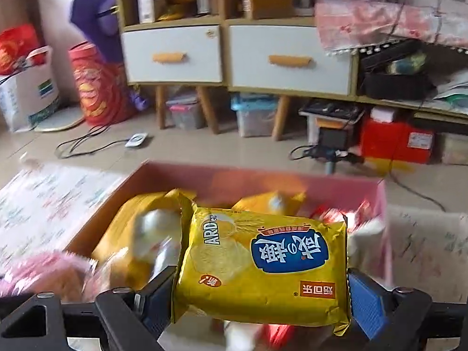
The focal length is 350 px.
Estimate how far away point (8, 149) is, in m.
1.248
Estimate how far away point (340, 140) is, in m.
0.888
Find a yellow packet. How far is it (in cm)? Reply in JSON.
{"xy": [249, 265], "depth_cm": 12.7}
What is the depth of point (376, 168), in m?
1.008
